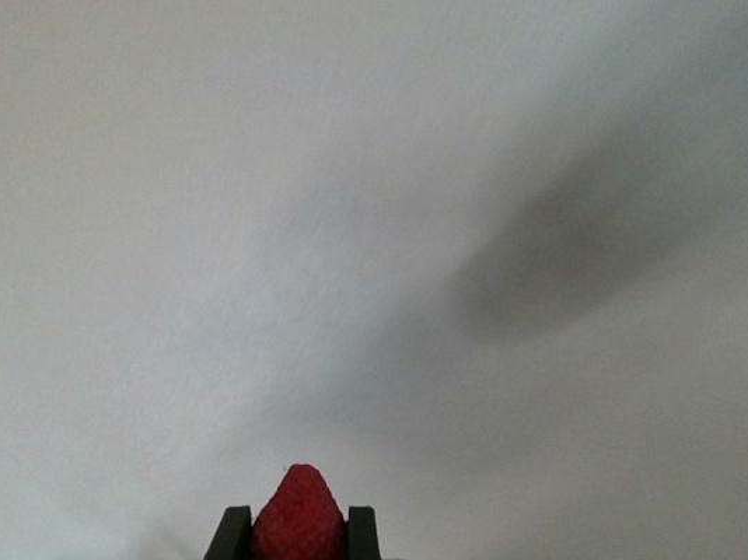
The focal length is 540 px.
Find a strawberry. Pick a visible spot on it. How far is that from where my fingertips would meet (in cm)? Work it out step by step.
Where the fingertips would meet: pixel (299, 535), depth ≈ 16.4 cm
Strawberry: pixel (299, 525), depth ≈ 14.2 cm
Ahead = object depth - fingertip depth = 14.2 - 16.4 = -2.2 cm
Right of the fingertips ≈ 0.1 cm
Down from the fingertips ≈ -1.1 cm
Total distance = √(ahead² + right² + down²) = √((-2.2)² + 0.1² + (-1.1)²) = 2.5 cm
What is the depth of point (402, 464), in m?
0.272
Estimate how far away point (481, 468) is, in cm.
25.8
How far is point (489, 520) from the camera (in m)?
0.270
